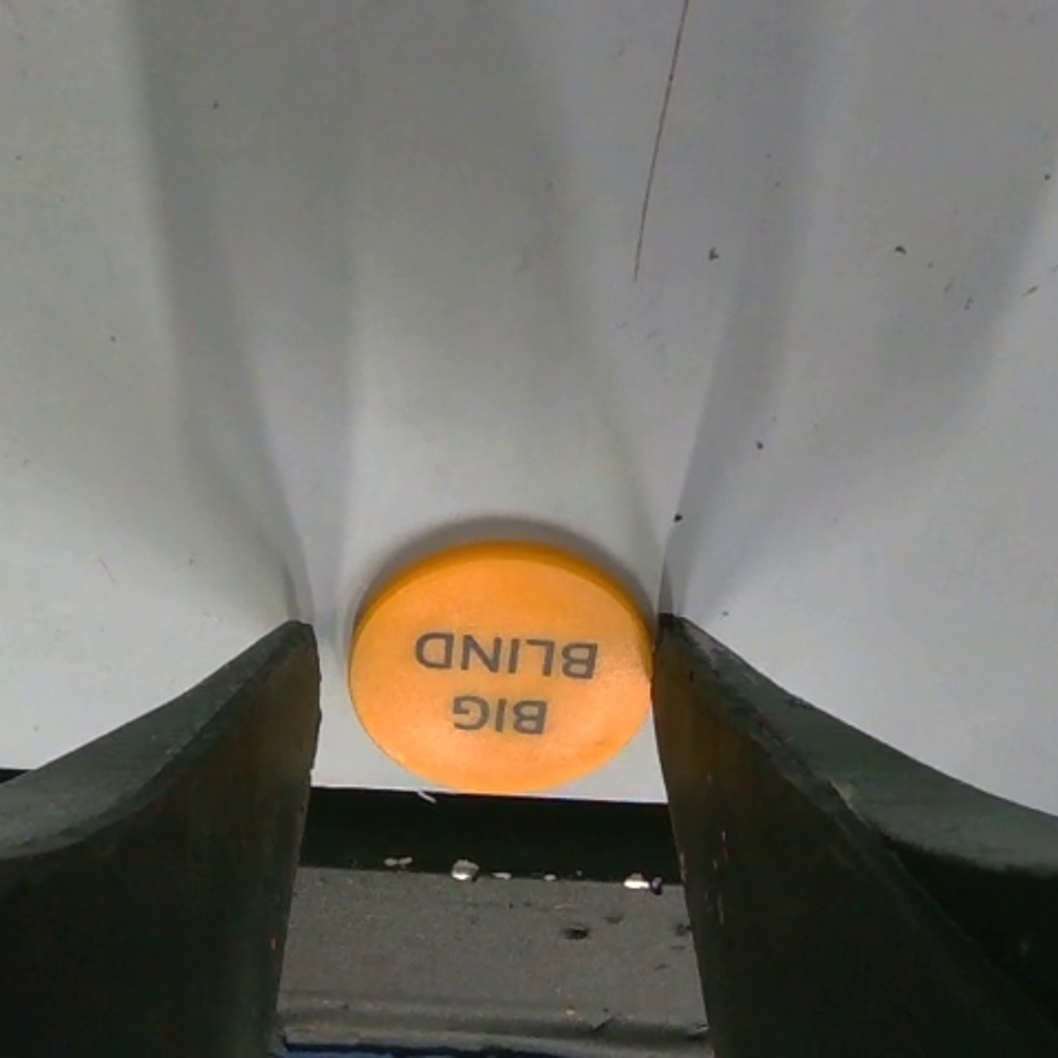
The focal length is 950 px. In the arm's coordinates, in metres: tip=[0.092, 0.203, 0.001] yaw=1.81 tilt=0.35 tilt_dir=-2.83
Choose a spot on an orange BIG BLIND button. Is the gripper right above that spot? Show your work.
Orange BIG BLIND button: at (501, 660)
Spot straight below the gripper: (482, 642)
Error right in the picture ~ 0.002 m
Error up in the picture ~ 0.001 m
Picture right, in the arm's axes = (cos(yaw), sin(yaw)) = (cos(1.81), sin(1.81)) = (-0.237, 0.972)
Picture up, in the arm's axes = (-sin(yaw), cos(yaw)) = (-0.972, -0.237)
Move = error right * picture right + error up * picture up = 0.002 * (-0.237, 0.972) + 0.001 * (-0.972, -0.237) = (-0.001, 0.002) m
Goal = tip + move = (0.092, 0.203) + (-0.001, 0.002) = (0.091, 0.205) m
Distance to move = sqrt((-0.001)**2 + 0.002**2) = 0.002 m
Lined up (within 0.02 m)? 0.002 < 0.02, so yes
